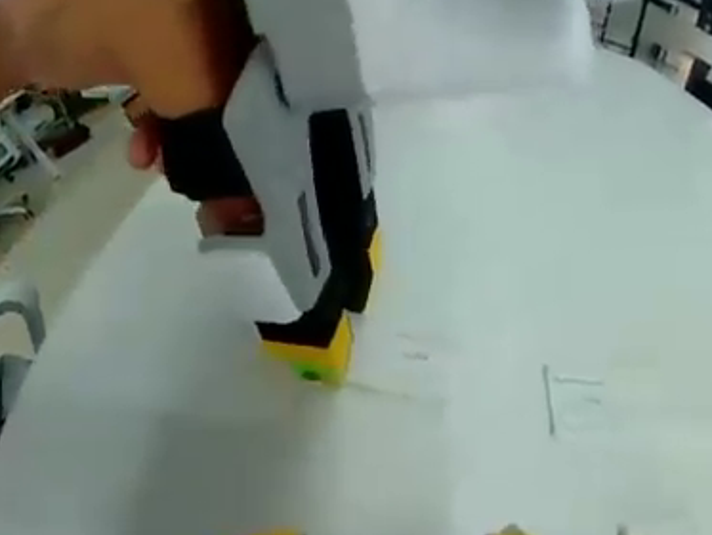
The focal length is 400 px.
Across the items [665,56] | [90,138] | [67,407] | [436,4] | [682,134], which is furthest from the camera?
[665,56]

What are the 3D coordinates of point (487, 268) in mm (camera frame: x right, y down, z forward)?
(79, -1, 235)

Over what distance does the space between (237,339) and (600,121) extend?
53.9cm

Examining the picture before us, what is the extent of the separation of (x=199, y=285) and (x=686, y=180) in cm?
52.7

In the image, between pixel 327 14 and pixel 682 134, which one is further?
pixel 682 134

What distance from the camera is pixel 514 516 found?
0.420ft

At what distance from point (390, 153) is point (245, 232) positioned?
270 millimetres

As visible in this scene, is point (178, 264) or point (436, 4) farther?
point (178, 264)

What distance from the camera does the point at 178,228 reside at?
275 mm

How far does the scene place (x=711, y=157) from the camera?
0.457 meters

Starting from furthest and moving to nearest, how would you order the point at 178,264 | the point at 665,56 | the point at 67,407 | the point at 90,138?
1. the point at 665,56
2. the point at 90,138
3. the point at 178,264
4. the point at 67,407

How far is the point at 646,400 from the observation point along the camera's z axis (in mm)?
163

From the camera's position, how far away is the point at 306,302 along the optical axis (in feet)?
0.337

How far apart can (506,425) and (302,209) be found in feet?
0.431

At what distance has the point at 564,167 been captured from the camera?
34.2cm

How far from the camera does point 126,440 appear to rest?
0.515 feet

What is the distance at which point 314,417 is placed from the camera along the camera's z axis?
0.166m

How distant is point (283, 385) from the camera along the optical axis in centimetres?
17.9

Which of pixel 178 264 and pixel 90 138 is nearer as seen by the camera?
pixel 178 264

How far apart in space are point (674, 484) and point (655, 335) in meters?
0.097

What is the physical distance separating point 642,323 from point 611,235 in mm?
89

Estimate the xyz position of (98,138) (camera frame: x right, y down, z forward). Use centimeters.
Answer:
(-207.5, -113.9, 267.8)

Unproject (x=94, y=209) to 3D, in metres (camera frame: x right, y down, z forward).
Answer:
(-1.349, -0.363, 1.767)
